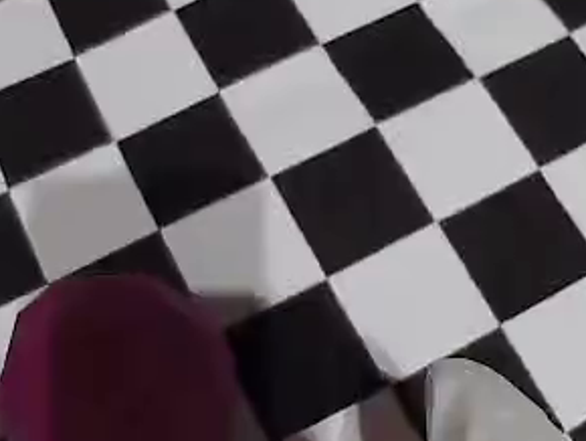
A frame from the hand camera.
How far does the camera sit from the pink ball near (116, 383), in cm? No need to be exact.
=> 14 cm
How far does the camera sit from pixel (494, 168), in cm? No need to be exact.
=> 18 cm
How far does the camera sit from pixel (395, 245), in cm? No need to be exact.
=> 18 cm
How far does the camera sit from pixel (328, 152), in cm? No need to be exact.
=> 19 cm
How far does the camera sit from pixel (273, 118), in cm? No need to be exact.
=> 19 cm
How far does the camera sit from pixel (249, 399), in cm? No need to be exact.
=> 17 cm
